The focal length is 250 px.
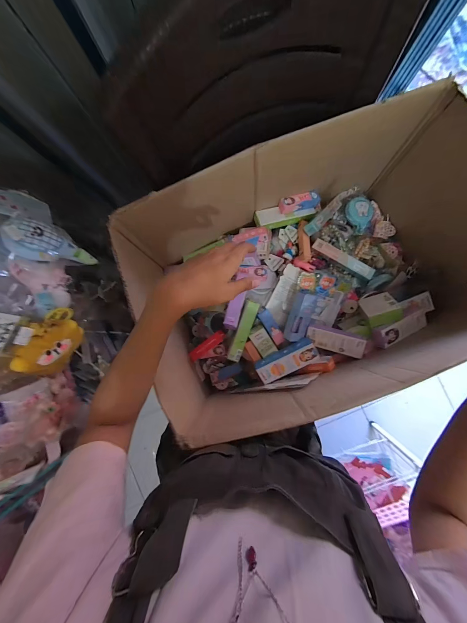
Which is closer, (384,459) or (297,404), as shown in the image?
(297,404)

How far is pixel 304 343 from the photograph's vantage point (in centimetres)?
50.1

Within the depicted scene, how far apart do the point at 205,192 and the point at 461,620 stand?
53.9 cm

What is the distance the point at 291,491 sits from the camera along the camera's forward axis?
0.243 m

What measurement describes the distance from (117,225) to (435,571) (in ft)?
1.784

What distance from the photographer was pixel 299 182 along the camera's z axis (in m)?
0.545

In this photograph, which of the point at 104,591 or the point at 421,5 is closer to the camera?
the point at 104,591

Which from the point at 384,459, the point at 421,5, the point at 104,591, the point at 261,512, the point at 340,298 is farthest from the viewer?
the point at 384,459

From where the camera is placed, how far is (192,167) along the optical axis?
1.430ft

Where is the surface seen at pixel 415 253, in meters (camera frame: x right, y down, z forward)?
(0.391, -0.125, 0.541)

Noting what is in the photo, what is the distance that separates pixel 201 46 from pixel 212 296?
0.292 m

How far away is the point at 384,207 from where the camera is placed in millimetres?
574

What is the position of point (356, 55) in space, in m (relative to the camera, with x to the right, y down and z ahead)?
(0.160, -0.335, 0.328)

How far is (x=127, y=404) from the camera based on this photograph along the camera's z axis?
0.285 m

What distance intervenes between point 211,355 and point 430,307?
47.7 cm

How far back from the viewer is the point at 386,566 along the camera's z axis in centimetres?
19.3

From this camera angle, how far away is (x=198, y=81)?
12.46 inches

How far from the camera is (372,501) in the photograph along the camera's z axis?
0.988 metres

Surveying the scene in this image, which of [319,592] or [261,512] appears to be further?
[261,512]

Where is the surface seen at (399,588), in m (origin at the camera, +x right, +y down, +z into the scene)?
(0.119, 0.199, 0.183)

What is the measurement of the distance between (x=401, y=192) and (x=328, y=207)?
0.475ft

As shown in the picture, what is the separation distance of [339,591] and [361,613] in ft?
0.052

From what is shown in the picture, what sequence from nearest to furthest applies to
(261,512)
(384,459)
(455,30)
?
(261,512), (384,459), (455,30)
